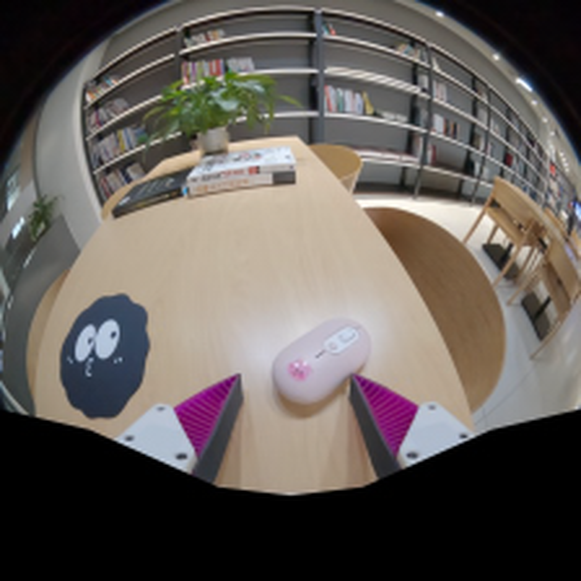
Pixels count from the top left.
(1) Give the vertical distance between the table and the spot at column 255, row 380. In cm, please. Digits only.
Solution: 0.0
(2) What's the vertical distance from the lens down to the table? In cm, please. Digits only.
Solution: 21.3
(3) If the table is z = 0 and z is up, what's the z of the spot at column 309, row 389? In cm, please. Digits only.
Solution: 3.3
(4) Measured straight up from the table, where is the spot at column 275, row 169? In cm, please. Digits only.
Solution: 4.1
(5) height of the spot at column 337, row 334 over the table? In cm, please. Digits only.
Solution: 3.0
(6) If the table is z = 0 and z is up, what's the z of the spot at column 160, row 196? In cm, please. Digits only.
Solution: 1.9
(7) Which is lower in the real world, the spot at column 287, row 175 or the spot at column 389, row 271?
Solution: spot at column 389, row 271
